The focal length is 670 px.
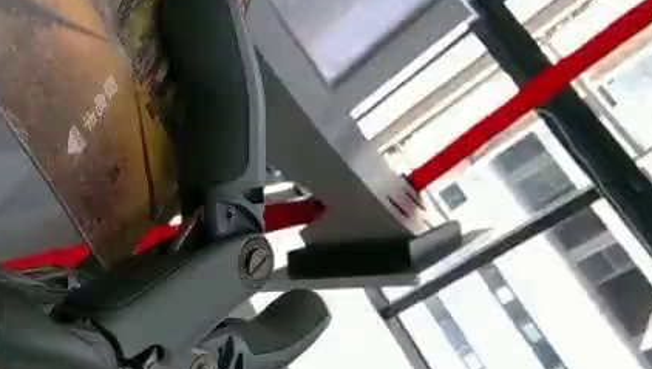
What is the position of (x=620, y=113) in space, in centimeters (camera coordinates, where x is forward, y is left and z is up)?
(338.7, -135.0, 34.2)

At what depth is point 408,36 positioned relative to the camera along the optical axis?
3.72 meters

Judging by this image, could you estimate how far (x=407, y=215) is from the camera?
4.087ft

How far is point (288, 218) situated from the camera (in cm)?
125.2

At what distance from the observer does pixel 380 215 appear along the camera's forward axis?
3.902 feet

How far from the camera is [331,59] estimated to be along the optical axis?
3403mm

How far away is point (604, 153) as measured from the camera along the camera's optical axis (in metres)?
3.38

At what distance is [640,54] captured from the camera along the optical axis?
3.33 metres

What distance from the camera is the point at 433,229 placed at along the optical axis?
1267 mm

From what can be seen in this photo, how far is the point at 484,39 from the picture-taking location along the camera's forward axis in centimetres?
383.2
